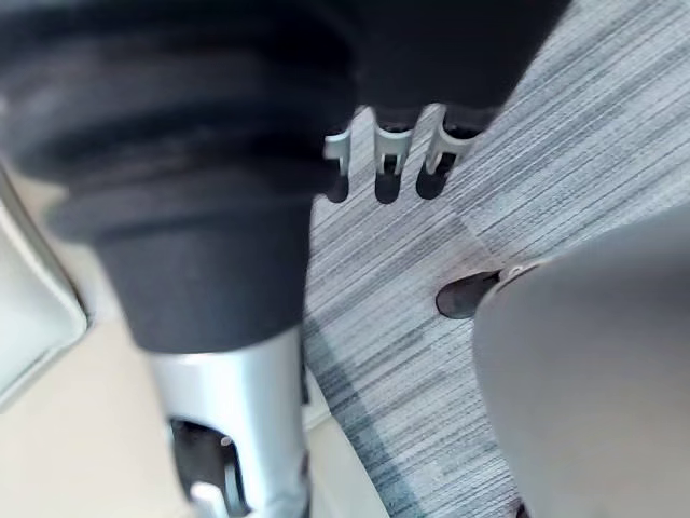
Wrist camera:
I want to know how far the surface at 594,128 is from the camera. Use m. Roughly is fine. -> Around 0.50 meters.
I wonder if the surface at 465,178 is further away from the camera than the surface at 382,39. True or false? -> True.
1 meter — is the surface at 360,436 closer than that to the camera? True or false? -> True.
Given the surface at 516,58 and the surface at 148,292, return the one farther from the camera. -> The surface at 516,58.
